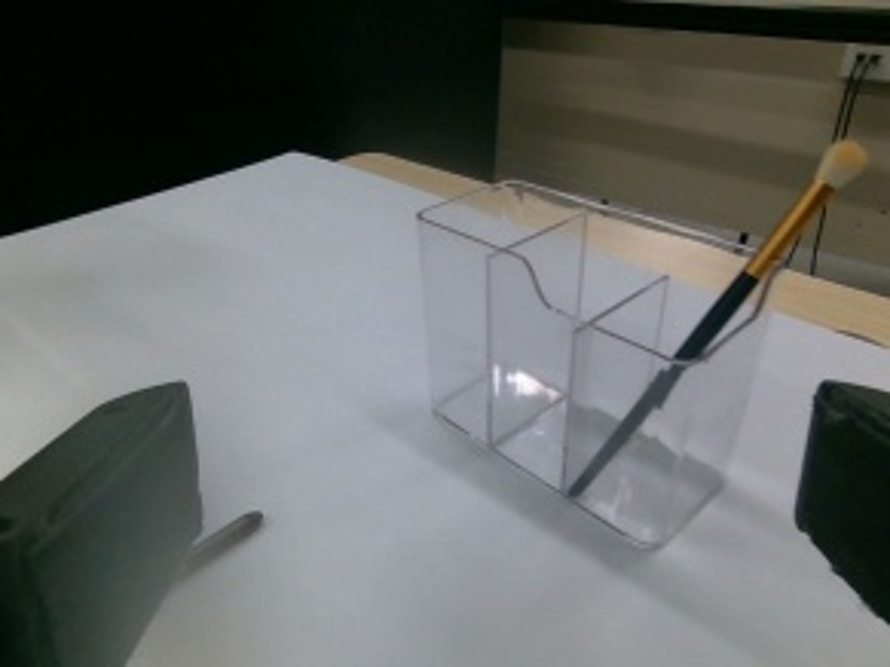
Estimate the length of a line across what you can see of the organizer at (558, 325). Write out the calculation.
Physical size ≈ 14.6 cm
Edges: (419, 242), (733, 443)
Apparent size = √((733 - 419)² + (443 - 242)²) = 373 px
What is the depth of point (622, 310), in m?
0.243
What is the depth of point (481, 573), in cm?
24.4
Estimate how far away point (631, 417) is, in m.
0.225
